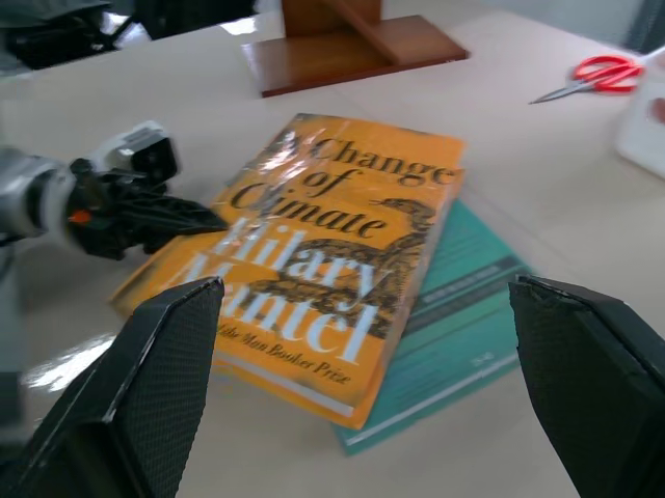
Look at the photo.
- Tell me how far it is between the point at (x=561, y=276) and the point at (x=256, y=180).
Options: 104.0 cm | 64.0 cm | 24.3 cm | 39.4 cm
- 24.3 cm
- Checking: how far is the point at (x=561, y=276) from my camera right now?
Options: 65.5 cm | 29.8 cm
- 29.8 cm
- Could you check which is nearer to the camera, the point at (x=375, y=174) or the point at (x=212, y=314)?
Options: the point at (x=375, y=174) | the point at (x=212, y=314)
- the point at (x=212, y=314)
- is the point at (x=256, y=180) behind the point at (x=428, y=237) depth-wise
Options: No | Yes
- Yes
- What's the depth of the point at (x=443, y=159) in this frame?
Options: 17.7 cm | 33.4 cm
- 33.4 cm
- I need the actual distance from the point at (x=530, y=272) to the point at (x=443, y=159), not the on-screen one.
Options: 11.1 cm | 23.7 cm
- 11.1 cm
